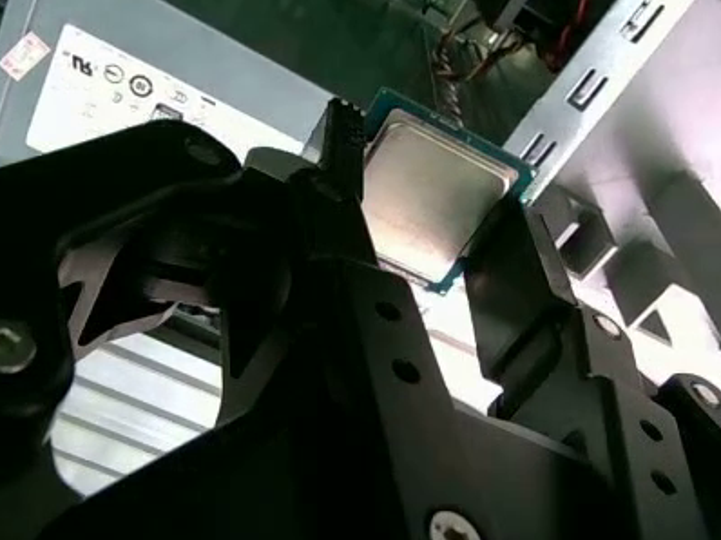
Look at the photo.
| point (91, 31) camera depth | 7.8 inches |
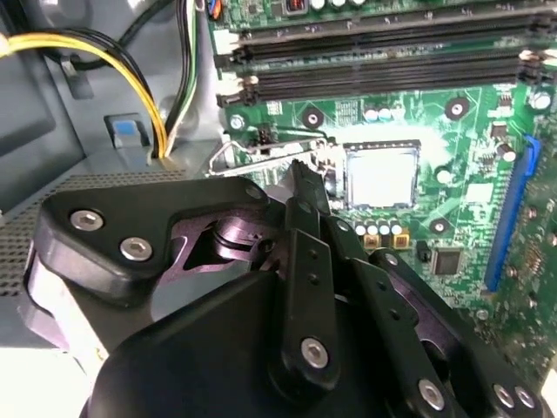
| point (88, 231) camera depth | 2.8 inches |
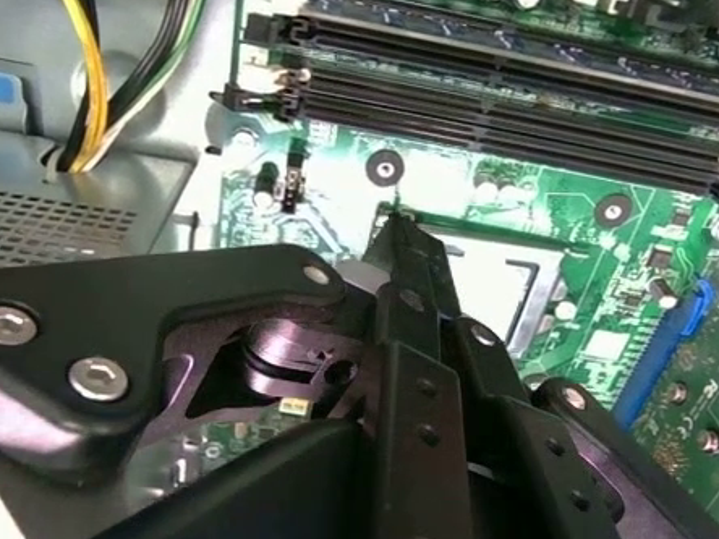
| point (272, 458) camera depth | 3.1 inches |
